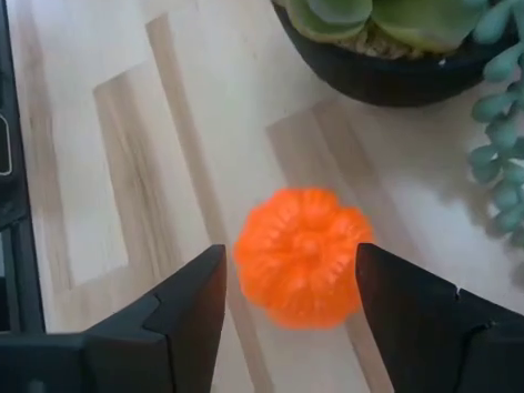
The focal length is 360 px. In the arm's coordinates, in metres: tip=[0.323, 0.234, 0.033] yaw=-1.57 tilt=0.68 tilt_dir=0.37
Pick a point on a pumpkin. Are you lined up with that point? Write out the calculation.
Pumpkin: at (303, 258)
Where the gripper would land if lowered vertically: (298, 258)
Offset right in the image ≈ 0.001 m
Offset up in the image ≈ 0.000 m
Image right, in the arm's axes = (cos(yaw), sin(yaw)) = (cos(-1.57), sin(-1.57)) = (0.001, -1.000)
Image up, in the arm's axes = (-sin(yaw), cos(yaw)) = (1.000, 0.001)
Move = offset right × image right + offset up × image up = 0.001 × (0.001, -1.000) + 0.000 × (1.000, 0.001) = (0.000, -0.001) m
Goal = tip + move = (0.323, 0.234) + (0.000, -0.001) = (0.323, 0.233) m
Length of the move = √(0.000² + (-0.001)²) = 0.001 m
Lined up (within 0.02 m)? 0.001 < 0.02, so yes
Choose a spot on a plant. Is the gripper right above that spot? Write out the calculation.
Plant: at (402, 38)
Where the gripper would land if lowered vertically: (298, 258)
Offset right in the image ≈ 0.035 m
Offset up in the image ≈ 0.058 m
Image right, in the arm's axes = (cos(yaw), sin(yaw)) = (cos(-1.57), sin(-1.57)) = (0.001, -1.000)
Image up, in the arm's axes = (-sin(yaw), cos(yaw)) = (1.000, 0.001)
Move = offset right × image right + offset up × image up = 0.035 × (0.001, -1.000) + 0.058 × (1.000, 0.001) = (0.058, -0.035) m
Goal = tip + move = (0.323, 0.234) + (0.058, -0.035) = (0.381, 0.199) m
Length of the move = √(0.058² + (-0.035)²) = 0.068 m
Lined up (within 0.02 m)? 0.068 ≥ 0.02, so no
